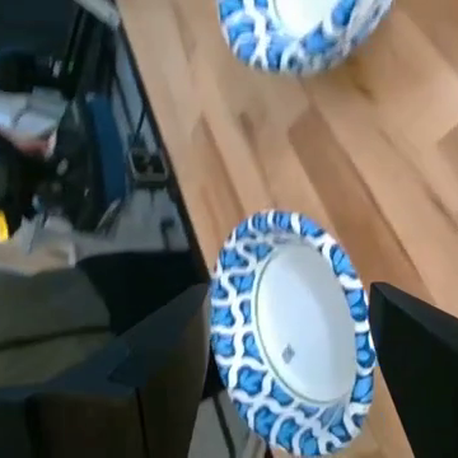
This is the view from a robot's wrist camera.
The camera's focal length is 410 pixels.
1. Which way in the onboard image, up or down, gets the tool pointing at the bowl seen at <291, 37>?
Up
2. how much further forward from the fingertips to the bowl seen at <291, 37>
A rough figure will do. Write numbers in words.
Nine inches
